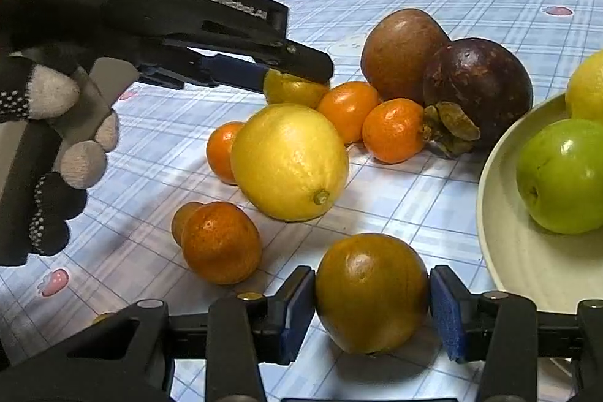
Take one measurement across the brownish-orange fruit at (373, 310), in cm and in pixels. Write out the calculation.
Physical size ≈ 3.7 cm
Endpoints: (367, 233), (377, 353)
Size in the image = sqrt((377 - 367)^2 + (353 - 233)^2) = 120 px
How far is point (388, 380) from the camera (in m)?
0.151
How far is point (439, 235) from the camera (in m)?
0.205
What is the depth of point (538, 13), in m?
0.385
